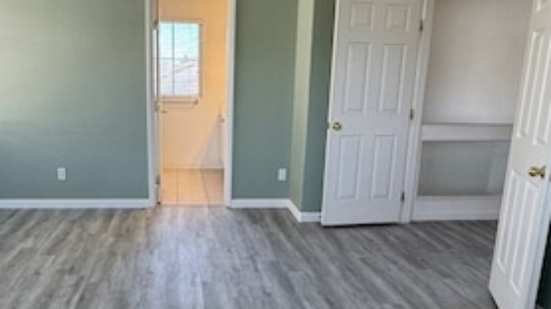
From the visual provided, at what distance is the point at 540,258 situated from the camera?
2596 millimetres

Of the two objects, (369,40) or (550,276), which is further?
(369,40)

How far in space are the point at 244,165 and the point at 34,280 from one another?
2.45 meters

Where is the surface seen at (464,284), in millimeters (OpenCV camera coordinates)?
(1280, 906, 3543)

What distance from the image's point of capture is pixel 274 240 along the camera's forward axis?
427 cm

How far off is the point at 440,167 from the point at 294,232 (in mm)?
1701

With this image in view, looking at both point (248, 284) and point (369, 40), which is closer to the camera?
point (248, 284)

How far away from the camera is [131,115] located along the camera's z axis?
487cm

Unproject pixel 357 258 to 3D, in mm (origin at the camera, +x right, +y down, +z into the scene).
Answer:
(624, 827, 3966)

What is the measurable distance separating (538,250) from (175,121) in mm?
5245

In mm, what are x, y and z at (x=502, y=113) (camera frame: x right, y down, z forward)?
(2202, -371, 5273)

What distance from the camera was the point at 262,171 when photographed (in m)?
5.22

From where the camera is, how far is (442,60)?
16.8 ft

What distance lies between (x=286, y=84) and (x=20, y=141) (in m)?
2.66

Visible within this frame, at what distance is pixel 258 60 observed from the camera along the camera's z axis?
5019 mm

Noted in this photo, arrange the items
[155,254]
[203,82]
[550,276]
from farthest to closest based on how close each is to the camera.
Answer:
[203,82]
[155,254]
[550,276]

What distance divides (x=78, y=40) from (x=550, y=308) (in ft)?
14.0

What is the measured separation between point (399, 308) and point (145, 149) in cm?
293

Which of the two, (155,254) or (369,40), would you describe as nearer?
(155,254)

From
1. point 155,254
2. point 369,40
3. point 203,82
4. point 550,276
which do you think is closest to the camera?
point 550,276

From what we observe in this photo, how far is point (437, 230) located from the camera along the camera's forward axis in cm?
474

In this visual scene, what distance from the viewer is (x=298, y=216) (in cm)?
488

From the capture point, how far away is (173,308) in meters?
2.95
